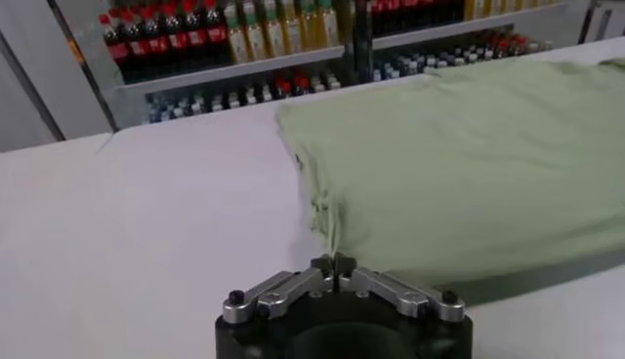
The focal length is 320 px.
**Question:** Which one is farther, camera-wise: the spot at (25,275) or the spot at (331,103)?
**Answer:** the spot at (331,103)

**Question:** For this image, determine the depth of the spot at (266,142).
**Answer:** approx. 51 cm

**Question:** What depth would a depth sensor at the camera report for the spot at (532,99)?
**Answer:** approx. 50 cm

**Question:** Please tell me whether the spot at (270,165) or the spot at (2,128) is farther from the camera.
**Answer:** the spot at (2,128)

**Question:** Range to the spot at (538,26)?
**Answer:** approx. 154 cm

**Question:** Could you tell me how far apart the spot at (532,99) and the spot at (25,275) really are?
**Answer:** approx. 71 cm

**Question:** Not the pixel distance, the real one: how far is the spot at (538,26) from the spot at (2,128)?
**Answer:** approx. 287 cm

